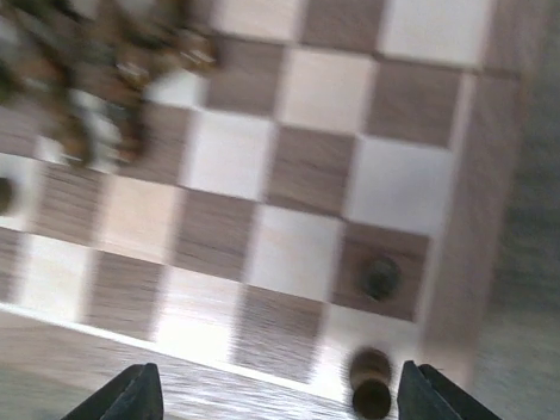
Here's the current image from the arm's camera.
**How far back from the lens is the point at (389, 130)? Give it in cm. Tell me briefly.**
Maybe 16.4cm.

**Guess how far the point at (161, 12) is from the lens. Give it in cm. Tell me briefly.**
16.5cm.

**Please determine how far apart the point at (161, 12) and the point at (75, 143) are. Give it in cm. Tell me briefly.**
I get 5.7cm.

